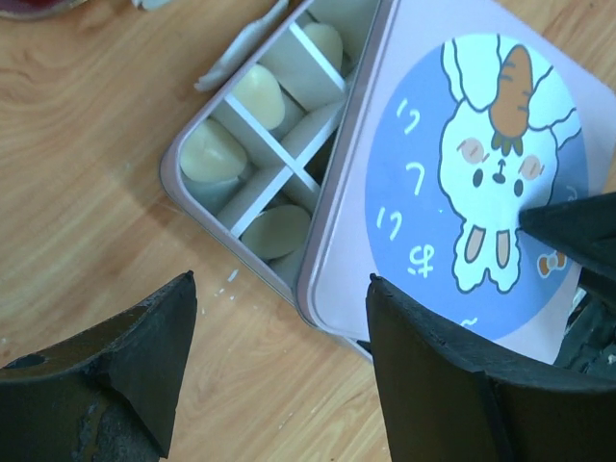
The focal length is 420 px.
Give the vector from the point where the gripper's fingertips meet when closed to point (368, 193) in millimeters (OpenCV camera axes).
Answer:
(37, -36, 43)

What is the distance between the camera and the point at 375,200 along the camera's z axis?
194 millimetres

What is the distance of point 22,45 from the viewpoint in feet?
0.617

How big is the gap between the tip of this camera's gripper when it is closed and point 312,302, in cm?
3.8

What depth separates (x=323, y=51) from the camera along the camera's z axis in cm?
23.2

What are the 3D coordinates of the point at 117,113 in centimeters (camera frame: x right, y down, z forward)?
(-9.8, -6.1, 20.8)

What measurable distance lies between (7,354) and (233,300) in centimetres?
11.7

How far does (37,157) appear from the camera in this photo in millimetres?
194

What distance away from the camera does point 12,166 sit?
0.624 ft

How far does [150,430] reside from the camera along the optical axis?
9.4 cm

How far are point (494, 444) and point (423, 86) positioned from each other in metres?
0.173

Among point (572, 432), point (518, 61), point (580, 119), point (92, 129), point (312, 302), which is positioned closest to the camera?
point (572, 432)

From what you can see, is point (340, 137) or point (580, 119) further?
point (580, 119)

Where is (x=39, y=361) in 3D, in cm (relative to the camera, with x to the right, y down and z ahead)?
(-4.8, 2.4, 7.2)

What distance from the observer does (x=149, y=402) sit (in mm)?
93

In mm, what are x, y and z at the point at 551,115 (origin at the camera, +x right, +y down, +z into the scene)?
(136, -65, 239)

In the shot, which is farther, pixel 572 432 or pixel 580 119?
pixel 580 119

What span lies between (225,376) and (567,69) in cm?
26.5

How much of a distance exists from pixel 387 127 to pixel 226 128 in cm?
8.0

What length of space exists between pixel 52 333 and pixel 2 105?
113 millimetres

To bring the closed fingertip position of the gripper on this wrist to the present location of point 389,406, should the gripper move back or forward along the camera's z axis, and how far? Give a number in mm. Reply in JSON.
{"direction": "back", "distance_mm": 30}

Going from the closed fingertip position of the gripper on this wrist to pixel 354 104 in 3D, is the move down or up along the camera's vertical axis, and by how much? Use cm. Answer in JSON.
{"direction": "up", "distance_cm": 7.7}

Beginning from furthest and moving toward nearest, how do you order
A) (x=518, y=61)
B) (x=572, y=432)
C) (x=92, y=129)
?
(x=518, y=61) > (x=92, y=129) > (x=572, y=432)

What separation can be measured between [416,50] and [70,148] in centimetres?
17.4

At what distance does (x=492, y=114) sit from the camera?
0.724 ft

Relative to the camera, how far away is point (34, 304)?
0.198 m
